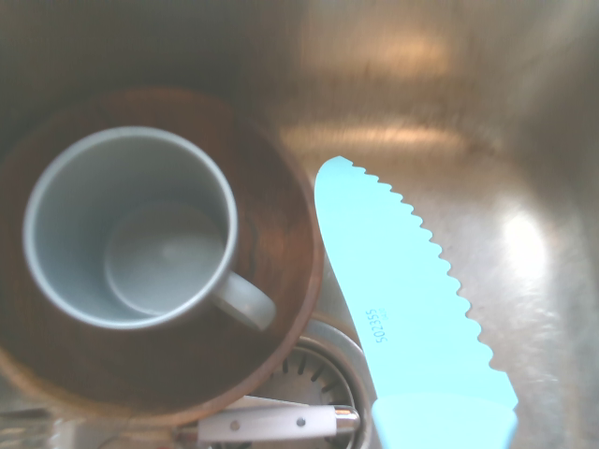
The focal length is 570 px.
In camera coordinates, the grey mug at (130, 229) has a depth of 0.32 metres.
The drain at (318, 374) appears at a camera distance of 0.33 metres.
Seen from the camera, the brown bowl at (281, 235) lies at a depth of 0.33 metres.
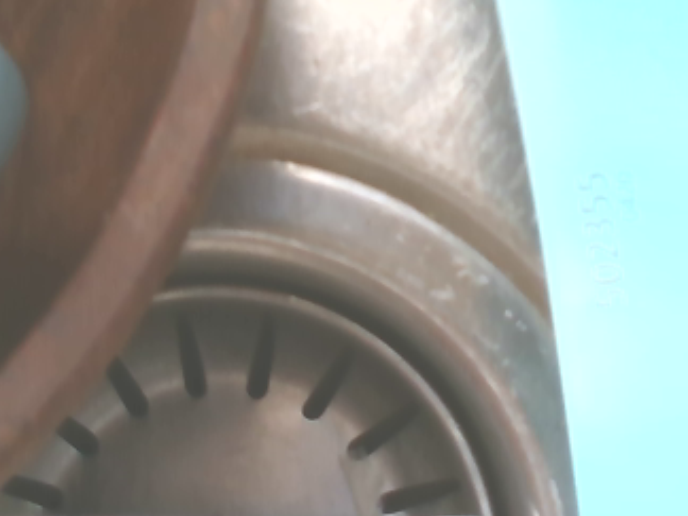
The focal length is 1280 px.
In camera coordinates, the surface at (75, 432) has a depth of 0.18 metres.
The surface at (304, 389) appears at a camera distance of 0.18 metres.
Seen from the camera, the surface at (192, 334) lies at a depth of 0.18 metres.
